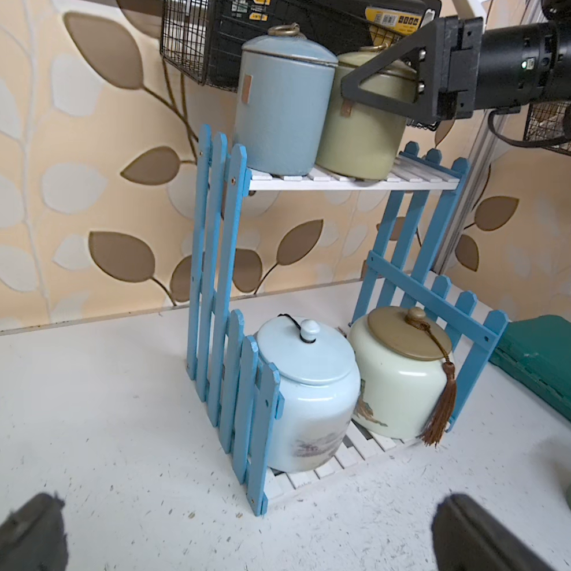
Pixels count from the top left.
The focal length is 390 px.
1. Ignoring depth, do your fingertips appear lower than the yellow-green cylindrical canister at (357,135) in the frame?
Yes.
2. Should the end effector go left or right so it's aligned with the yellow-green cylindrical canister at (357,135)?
Right, that's it.
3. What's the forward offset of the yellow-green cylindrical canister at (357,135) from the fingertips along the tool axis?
The yellow-green cylindrical canister at (357,135): 0.311m.
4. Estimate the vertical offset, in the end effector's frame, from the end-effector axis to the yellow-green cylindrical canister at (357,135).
Move 0.049m up.
